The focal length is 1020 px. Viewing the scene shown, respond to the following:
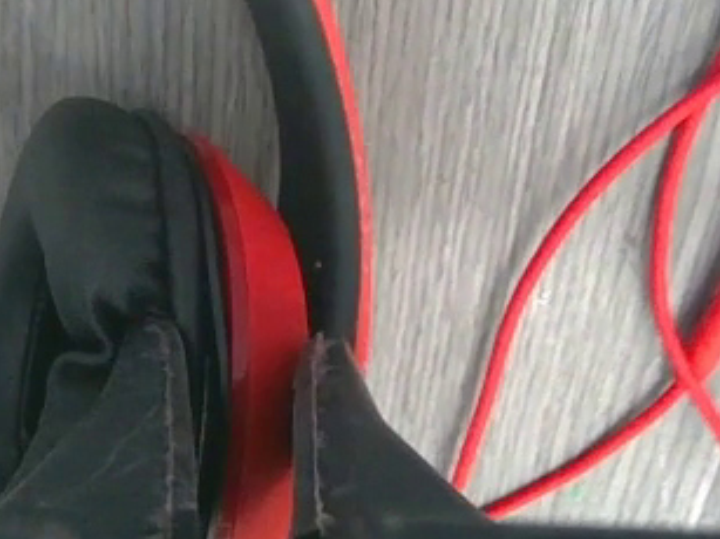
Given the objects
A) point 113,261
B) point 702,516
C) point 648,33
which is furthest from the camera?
point 702,516

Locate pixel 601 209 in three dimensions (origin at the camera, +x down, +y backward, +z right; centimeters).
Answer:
(-1.2, -19.8, 4.6)

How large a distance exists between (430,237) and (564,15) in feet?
0.16

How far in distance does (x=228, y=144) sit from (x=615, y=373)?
0.307ft

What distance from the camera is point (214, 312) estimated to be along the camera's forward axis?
141 millimetres

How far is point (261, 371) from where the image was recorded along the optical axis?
138 mm

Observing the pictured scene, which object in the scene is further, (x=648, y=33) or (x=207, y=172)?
(x=648, y=33)

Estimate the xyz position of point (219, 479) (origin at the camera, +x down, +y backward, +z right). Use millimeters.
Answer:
(27, -133, -19)

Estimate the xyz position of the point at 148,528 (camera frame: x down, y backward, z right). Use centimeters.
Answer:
(2.0, -7.8, -1.6)

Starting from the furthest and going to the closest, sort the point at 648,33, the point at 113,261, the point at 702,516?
the point at 702,516
the point at 648,33
the point at 113,261

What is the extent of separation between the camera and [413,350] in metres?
0.22

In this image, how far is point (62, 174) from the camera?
0.15 meters

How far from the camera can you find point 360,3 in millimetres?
179

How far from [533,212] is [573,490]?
0.07 meters

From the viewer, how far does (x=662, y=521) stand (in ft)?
0.78

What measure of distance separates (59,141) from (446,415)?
0.11 meters

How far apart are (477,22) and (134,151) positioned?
0.07m

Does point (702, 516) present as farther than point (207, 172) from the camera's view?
Yes

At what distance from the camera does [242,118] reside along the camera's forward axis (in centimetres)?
19.1

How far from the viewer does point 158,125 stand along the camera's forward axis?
163mm

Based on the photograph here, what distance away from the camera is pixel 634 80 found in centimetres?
18.5

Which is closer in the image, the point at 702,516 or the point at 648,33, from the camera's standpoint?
the point at 648,33

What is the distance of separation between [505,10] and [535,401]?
0.281ft
